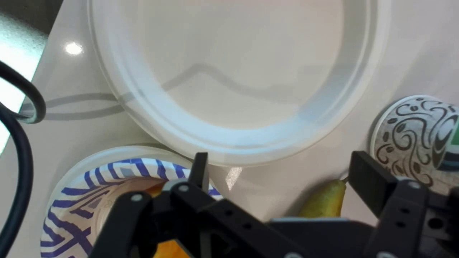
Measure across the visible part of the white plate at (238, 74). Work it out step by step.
True size ≈ 20.9 cm
Opposite edges: (110, 82), (368, 82)
Size in the image = 368 - 110 = 258 px
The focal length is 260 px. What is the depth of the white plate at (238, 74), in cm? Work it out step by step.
Depth = focal length * true size / size in the image = 260 * 20.9 / 258 = 21.1 cm
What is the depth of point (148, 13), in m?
0.200
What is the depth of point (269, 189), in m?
0.248
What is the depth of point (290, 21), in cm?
21.2
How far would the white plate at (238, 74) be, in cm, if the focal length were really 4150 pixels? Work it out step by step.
Depth = focal length * true size / size in the image = 4150 * 20.9 / 258 = 336.2 cm
